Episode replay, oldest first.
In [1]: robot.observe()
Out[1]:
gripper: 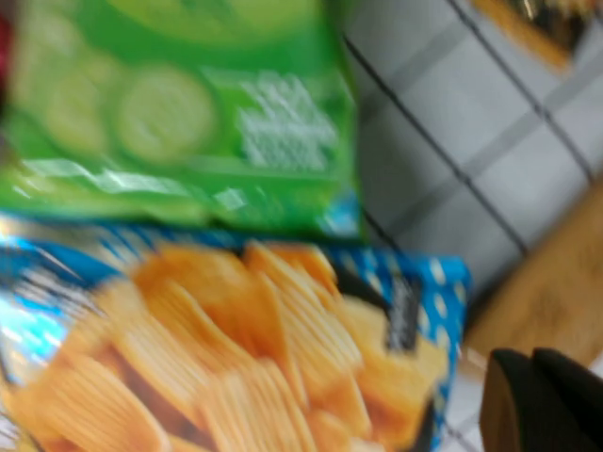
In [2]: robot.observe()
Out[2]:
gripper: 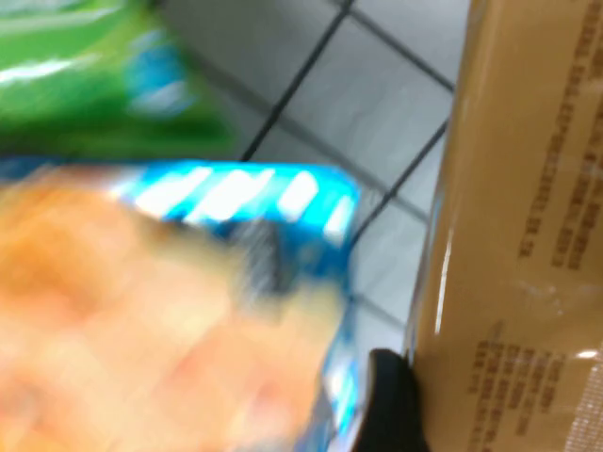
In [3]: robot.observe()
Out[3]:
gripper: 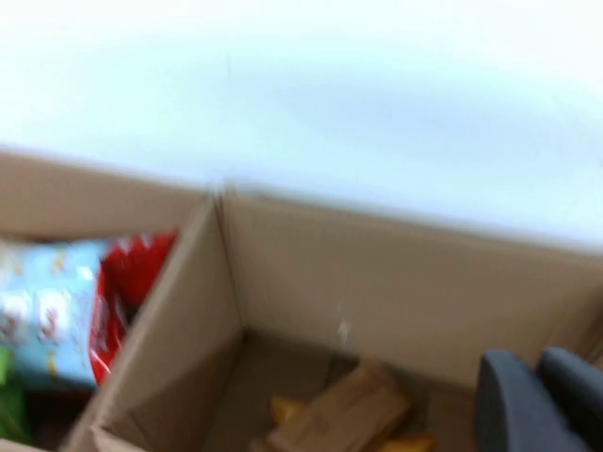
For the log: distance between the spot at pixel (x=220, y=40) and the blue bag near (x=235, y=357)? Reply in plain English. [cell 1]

About 101 millimeters.

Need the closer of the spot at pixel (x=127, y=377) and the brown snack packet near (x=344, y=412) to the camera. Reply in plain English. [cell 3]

The nearer one is the spot at pixel (x=127, y=377).

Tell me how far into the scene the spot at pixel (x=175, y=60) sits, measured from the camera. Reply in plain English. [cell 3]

327 millimeters from the camera.

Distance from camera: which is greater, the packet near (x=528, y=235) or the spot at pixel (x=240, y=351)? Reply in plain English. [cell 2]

Farther: the spot at pixel (x=240, y=351)

